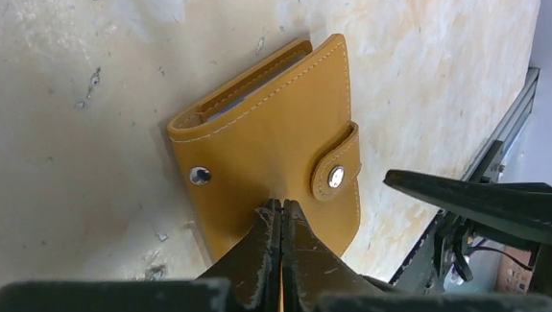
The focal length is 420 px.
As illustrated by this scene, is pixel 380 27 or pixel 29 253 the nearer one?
pixel 29 253

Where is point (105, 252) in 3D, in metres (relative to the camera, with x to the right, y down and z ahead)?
(-0.048, 0.027, 0.117)

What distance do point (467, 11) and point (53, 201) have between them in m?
0.312

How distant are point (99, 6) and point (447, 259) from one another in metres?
0.407

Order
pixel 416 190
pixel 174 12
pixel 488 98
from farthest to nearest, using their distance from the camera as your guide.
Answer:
pixel 488 98 → pixel 416 190 → pixel 174 12

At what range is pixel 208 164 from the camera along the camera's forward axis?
4.88 inches

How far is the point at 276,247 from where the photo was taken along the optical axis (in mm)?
100

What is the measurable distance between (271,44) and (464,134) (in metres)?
0.301

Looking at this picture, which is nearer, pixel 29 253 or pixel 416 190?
pixel 29 253

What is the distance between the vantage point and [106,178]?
0.365ft

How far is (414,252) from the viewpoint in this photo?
1.162ft

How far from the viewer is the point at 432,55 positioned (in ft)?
0.903

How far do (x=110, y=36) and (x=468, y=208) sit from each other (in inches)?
4.51

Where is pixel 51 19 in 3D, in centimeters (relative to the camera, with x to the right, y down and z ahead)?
(-4.9, -3.0, 9.1)

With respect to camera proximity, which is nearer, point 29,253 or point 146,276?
point 29,253

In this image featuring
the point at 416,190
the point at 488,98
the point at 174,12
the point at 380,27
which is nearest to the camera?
the point at 174,12

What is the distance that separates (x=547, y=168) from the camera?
710 mm

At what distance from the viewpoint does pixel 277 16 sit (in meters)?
0.148

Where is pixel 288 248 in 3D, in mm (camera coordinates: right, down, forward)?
(3, 22, 99)

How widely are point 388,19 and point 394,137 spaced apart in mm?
76

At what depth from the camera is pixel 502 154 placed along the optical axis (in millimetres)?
558

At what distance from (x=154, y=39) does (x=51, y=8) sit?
0.027 m

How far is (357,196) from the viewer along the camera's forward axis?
0.201 meters
